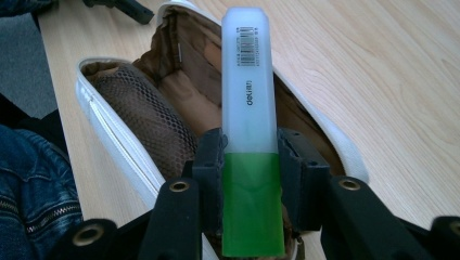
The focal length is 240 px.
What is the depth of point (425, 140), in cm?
23.4
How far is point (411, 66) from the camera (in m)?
0.26
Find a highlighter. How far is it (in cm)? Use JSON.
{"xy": [253, 238], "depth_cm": 8.1}
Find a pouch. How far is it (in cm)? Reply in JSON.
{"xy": [149, 99], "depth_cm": 19.2}
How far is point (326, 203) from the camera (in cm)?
7.0
